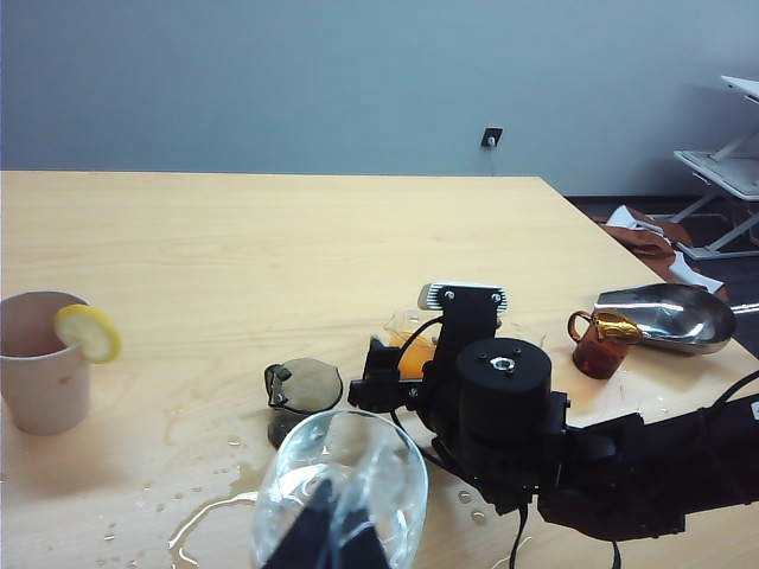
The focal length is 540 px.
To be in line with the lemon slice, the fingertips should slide 20.3 cm left.
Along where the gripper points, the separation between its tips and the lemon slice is 24.5 cm.
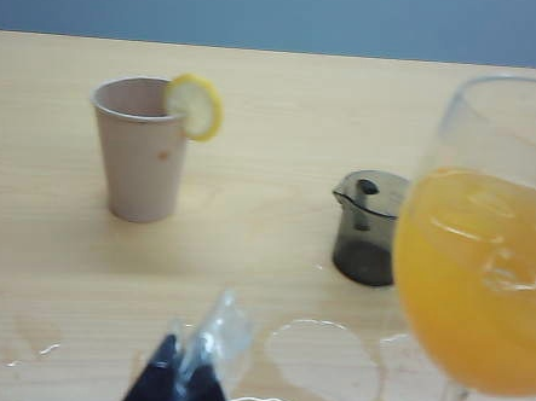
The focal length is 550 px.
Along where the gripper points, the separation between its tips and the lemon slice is 27.3 cm.
